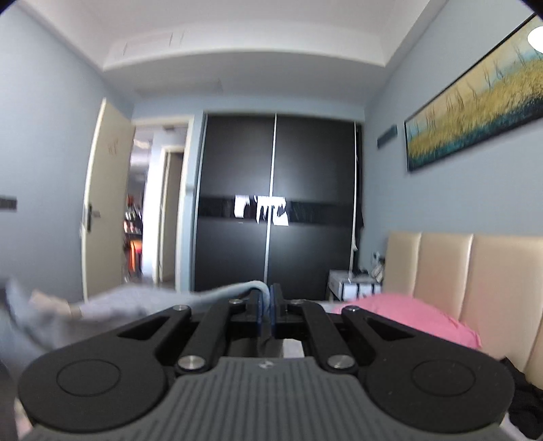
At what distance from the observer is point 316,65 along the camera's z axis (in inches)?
73.67

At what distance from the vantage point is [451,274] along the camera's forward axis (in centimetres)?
97.7

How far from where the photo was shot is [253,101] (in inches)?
100.70

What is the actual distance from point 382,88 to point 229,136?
168.4 cm

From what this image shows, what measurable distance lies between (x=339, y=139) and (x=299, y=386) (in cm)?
288.9

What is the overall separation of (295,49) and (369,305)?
191.9 cm

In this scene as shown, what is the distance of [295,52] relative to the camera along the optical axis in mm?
1707

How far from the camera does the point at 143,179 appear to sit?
3884 mm

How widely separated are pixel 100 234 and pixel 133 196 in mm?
1995

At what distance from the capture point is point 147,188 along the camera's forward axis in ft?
12.133

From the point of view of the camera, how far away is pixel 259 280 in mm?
2640

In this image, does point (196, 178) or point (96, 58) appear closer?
point (96, 58)

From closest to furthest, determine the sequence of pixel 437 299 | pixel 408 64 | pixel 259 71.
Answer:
1. pixel 437 299
2. pixel 408 64
3. pixel 259 71

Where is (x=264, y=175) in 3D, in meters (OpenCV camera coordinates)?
(-0.025, -0.555, 2.643)

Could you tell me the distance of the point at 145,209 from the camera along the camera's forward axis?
3715 millimetres

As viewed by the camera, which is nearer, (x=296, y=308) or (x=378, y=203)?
(x=296, y=308)

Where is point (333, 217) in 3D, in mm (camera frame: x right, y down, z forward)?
(707, -121, 2636)
